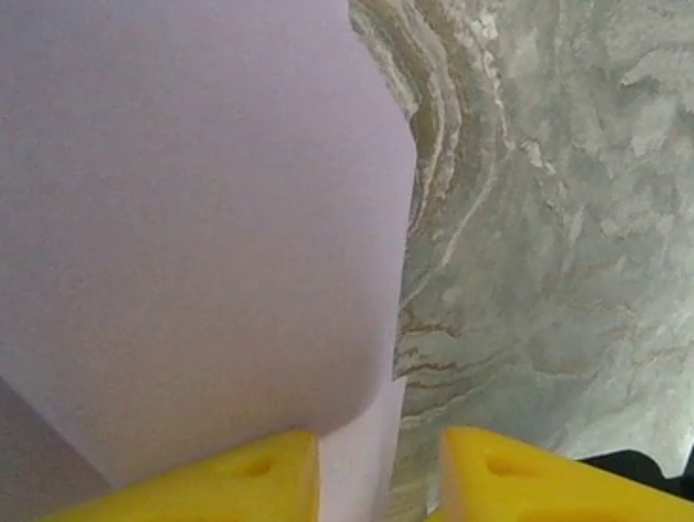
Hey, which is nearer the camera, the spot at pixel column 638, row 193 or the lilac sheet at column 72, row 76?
the lilac sheet at column 72, row 76
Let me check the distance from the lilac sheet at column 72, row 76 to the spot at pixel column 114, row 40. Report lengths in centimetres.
about 0.5 centimetres
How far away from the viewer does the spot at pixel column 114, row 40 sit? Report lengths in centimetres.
about 6.9 centimetres
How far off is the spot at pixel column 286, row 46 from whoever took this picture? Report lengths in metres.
about 0.084 metres
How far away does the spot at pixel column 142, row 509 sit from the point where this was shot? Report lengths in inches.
about 2.9 inches
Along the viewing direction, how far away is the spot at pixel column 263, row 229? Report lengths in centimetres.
about 9.1 centimetres
